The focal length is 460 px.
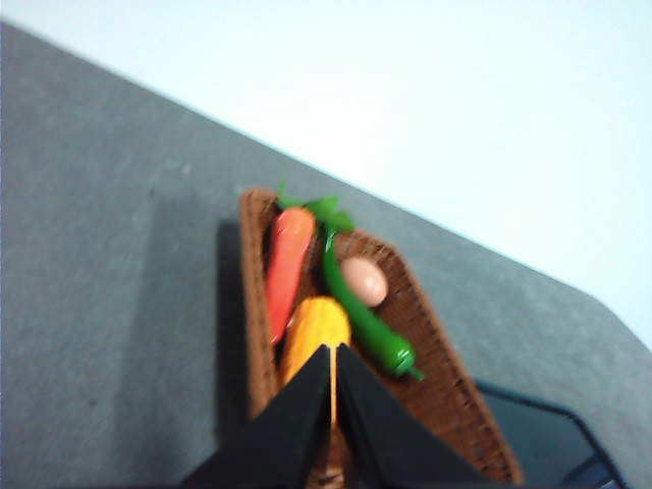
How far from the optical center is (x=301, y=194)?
0.685m

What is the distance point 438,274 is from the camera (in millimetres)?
723

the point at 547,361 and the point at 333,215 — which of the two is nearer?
the point at 333,215

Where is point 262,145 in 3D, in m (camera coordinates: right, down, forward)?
(-0.118, -0.165, 0.762)

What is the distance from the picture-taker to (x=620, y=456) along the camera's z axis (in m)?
0.557

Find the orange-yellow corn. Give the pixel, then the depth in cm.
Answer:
(314,334), 32.7 cm

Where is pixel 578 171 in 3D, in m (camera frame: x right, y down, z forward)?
(0.488, -0.147, 0.929)

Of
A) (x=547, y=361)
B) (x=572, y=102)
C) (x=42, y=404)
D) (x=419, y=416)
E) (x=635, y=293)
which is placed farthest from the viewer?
(x=635, y=293)

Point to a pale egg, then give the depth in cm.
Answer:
[364, 280], 46.5 cm

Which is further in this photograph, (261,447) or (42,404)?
(42,404)

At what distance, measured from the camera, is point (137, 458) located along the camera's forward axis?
25.4cm

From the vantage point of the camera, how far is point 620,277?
3.740 ft

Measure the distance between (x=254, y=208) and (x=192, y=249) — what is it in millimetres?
70

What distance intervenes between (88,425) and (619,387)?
0.787 metres

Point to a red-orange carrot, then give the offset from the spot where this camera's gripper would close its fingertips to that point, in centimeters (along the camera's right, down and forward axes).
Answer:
(286, 265), offset (-4.2, -1.2, 27.5)

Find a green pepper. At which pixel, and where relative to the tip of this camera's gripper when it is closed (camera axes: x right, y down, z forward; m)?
(362, 317), offset (0.025, 0.037, 0.299)

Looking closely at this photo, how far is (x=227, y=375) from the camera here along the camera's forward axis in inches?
13.10

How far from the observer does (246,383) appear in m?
0.336

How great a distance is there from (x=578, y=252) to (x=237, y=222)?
2.830ft

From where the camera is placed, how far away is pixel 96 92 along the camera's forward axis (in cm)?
58.8

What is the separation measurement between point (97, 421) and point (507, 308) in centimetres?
65.6
